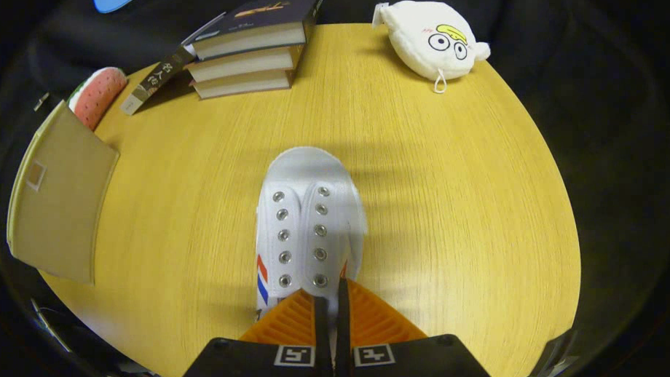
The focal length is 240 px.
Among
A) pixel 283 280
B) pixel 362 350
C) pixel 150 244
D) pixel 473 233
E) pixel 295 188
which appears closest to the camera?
pixel 362 350

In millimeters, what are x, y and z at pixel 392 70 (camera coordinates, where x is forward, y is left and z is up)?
(323, -89, 210)

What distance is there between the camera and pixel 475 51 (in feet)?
0.826

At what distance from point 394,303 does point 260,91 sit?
0.359m

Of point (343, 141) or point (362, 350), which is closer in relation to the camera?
point (362, 350)

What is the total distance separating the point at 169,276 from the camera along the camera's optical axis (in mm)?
209

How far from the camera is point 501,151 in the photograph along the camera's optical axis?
0.793ft

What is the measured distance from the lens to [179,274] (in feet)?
0.688

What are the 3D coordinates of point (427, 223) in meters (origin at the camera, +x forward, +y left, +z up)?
(0.212, -0.088, -0.038)

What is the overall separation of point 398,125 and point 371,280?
0.653 ft

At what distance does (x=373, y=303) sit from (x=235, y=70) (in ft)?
1.164

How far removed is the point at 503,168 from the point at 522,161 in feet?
0.133

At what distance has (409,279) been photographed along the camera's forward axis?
0.626 feet

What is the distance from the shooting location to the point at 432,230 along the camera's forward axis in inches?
8.23

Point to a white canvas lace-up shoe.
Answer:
(307, 221)

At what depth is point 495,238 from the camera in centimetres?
19.6

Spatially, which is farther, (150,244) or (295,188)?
(150,244)

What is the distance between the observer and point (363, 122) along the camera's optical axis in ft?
0.904
